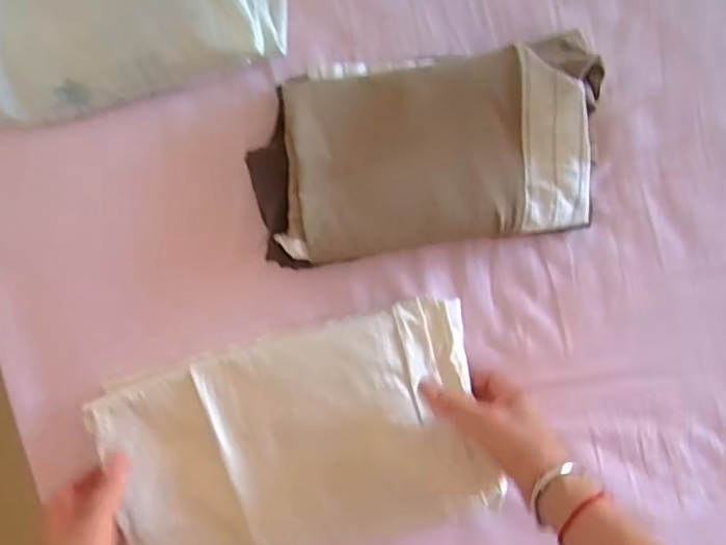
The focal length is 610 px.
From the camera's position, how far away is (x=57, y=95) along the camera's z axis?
1.587 feet

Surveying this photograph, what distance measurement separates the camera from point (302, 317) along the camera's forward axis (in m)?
0.52

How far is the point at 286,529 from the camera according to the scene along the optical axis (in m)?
0.51

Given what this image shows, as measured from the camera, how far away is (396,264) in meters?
0.52

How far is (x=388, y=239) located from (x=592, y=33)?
0.25 meters

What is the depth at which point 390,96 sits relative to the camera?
471 millimetres

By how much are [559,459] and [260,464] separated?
9.14 inches

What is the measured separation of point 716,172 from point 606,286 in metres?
0.13

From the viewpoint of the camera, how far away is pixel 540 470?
0.40 m

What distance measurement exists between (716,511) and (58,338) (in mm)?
587

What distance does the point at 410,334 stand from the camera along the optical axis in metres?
0.48

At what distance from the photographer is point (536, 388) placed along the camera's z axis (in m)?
0.52

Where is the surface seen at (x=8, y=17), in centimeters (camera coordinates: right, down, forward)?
(-27.6, -19.8, 47.1)

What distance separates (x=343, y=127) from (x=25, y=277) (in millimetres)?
298

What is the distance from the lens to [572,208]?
0.47 m

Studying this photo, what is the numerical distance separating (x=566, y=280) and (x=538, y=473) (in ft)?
0.59

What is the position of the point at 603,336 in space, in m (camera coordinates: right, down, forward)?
(0.206, 0.055, 0.518)

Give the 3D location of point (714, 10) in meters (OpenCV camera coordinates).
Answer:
(0.293, -0.218, 0.506)
